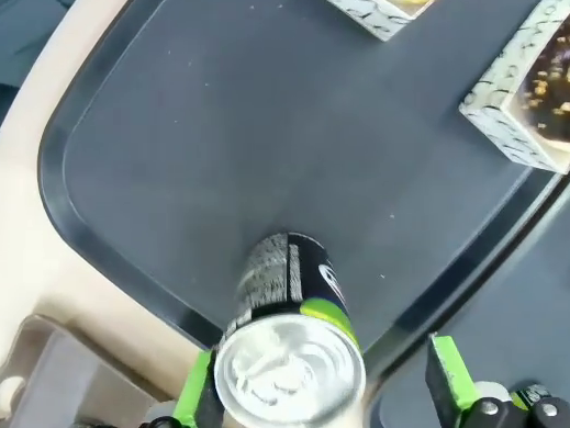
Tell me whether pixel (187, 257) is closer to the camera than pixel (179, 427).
no
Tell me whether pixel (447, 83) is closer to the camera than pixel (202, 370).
no
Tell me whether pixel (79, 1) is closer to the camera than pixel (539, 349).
yes
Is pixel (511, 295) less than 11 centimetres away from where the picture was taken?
no
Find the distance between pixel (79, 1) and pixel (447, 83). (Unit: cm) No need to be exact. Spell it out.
twenty-three centimetres
